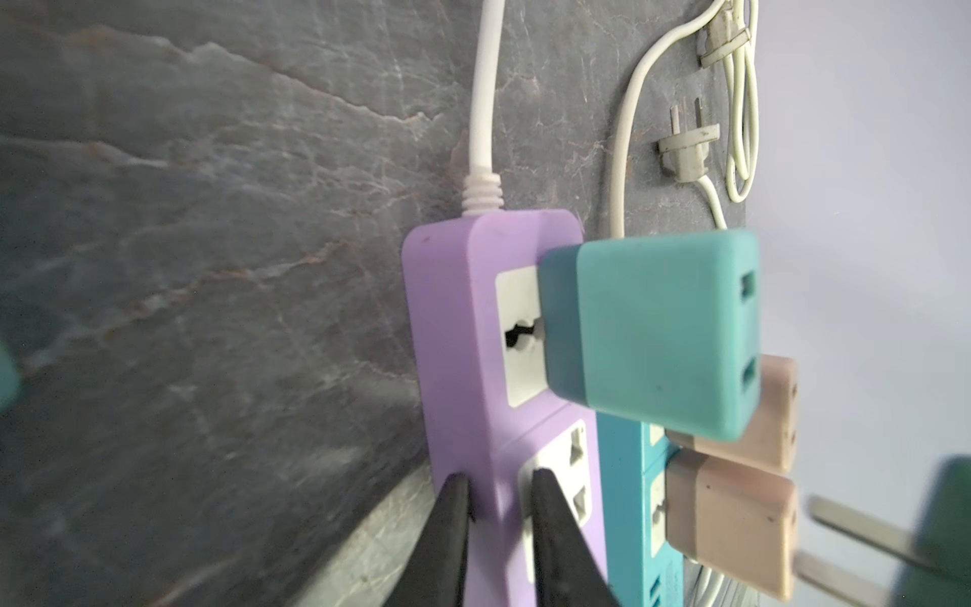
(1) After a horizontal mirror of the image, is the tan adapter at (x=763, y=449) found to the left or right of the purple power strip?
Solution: left
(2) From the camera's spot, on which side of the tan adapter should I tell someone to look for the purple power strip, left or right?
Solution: left
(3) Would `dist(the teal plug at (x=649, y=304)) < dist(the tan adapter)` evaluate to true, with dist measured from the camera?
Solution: yes
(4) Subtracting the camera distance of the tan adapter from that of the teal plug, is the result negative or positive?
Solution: negative
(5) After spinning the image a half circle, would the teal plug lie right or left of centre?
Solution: left
